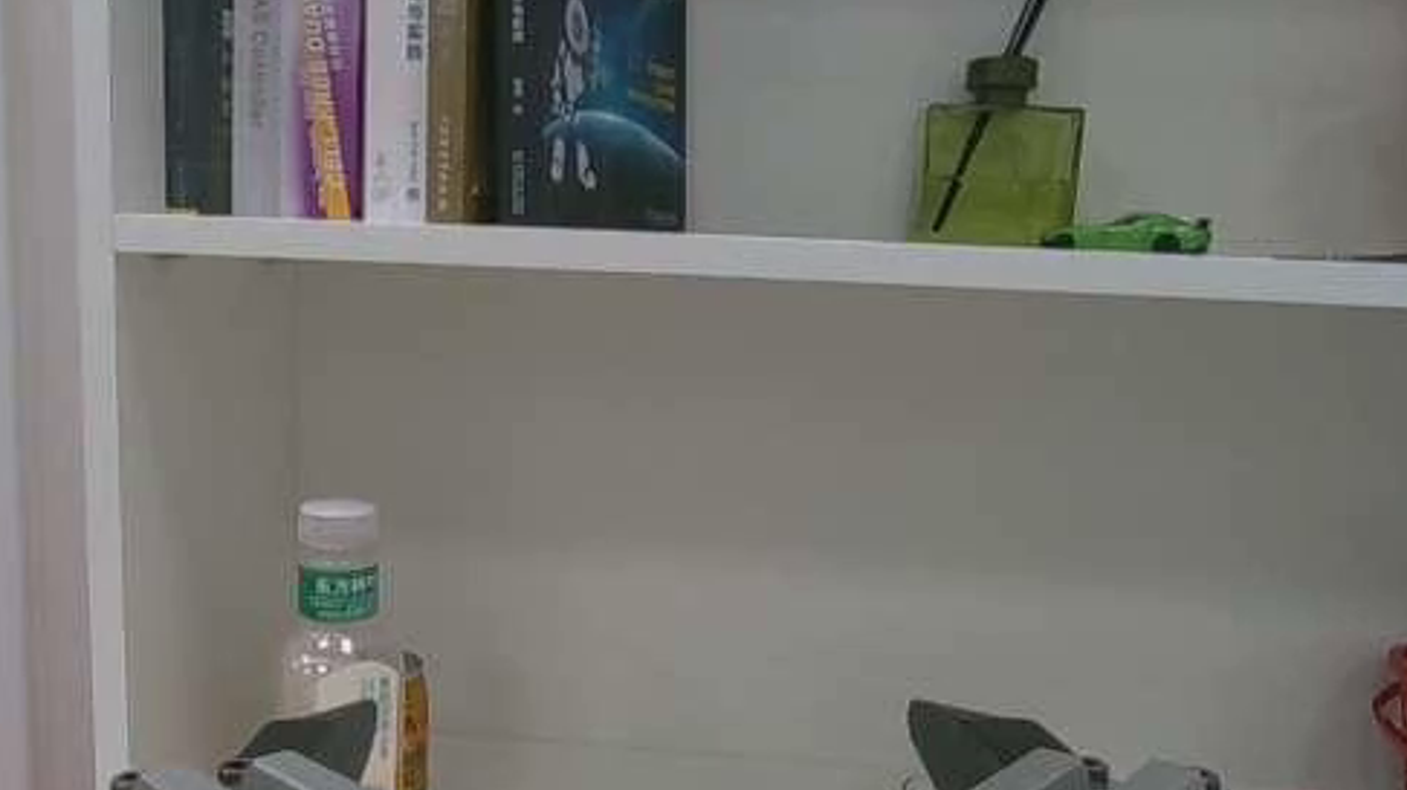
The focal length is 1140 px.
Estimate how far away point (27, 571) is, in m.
0.831
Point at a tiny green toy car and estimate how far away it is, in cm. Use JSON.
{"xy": [1139, 230], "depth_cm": 56.4}
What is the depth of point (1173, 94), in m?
0.689
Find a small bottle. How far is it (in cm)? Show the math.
Position in the image: (1008, 154)
Edge pixels: (925, 145), (1078, 157)
Apparent span = sqrt((1078 - 925)^2 + (157 - 145)^2) = 153 px
Real span: about 8.8 cm
Distance from the camera = focal length * real span / apparent span = 1140 * 8.8 / 153 = 65.6 cm
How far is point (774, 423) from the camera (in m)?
0.748
